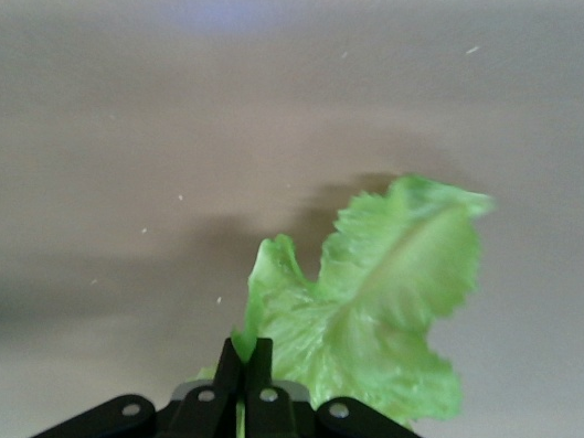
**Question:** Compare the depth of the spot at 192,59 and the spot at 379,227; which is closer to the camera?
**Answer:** spot at 192,59

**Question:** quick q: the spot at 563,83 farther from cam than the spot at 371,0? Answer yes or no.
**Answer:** Yes.

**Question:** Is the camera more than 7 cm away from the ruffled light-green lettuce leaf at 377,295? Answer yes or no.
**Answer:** Yes.

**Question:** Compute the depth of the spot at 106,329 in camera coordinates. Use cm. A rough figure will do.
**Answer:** 21

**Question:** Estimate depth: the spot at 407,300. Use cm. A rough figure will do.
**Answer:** 17

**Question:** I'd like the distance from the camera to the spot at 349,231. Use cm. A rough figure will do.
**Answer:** 17

